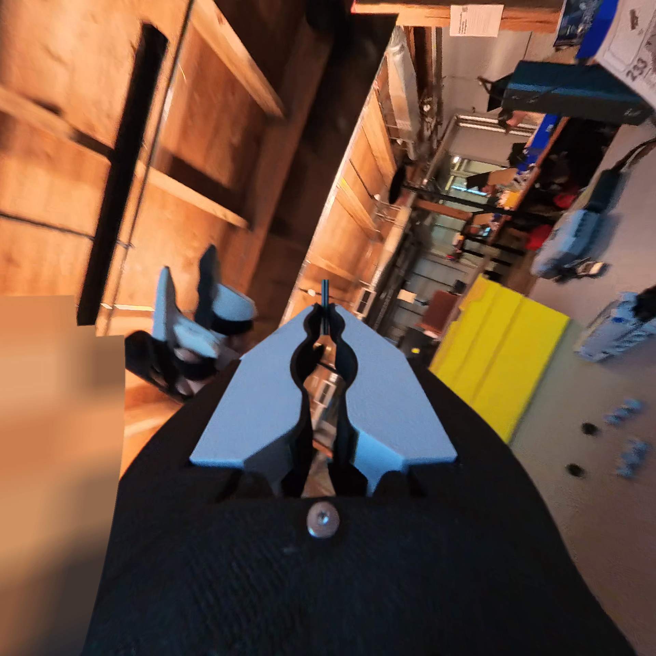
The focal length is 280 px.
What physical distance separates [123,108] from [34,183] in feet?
2.54

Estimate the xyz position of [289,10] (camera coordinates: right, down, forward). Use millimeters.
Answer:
(-395, -3260, 2825)

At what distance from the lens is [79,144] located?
1715mm

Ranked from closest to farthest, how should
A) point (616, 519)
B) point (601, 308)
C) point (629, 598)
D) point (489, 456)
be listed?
point (489, 456) → point (629, 598) → point (616, 519) → point (601, 308)

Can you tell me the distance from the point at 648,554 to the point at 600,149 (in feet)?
11.76

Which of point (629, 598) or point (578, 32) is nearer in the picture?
point (629, 598)

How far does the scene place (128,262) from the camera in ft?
8.20

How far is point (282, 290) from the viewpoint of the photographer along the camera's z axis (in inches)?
123.49

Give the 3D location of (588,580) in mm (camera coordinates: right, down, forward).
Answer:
(134, 130, 141)

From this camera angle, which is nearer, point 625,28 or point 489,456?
point 489,456

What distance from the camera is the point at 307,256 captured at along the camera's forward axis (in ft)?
9.83

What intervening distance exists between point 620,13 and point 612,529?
0.922 ft

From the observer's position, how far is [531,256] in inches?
185.19

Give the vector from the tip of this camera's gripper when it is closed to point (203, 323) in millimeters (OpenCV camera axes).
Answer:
(-131, 9, 140)

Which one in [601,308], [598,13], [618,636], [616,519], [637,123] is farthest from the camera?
[598,13]

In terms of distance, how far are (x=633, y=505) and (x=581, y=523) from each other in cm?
3.8

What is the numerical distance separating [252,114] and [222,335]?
11.799 feet

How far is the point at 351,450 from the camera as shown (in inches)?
2.83

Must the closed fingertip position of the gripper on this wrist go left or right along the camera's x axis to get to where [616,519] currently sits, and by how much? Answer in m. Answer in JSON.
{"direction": "right", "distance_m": 0.150}

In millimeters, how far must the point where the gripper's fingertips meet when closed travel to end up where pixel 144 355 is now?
254

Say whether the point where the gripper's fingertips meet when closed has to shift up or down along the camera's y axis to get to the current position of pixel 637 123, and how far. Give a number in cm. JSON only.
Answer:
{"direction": "up", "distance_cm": 26.5}

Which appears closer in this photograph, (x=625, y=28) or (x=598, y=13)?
(x=625, y=28)

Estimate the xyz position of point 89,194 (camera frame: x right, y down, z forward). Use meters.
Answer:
(-1.810, -1.008, 2.085)

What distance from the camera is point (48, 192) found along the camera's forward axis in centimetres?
189.5

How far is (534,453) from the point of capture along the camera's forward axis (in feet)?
0.81

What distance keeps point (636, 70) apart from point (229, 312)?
0.35m

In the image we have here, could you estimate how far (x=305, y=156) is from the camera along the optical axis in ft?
9.79
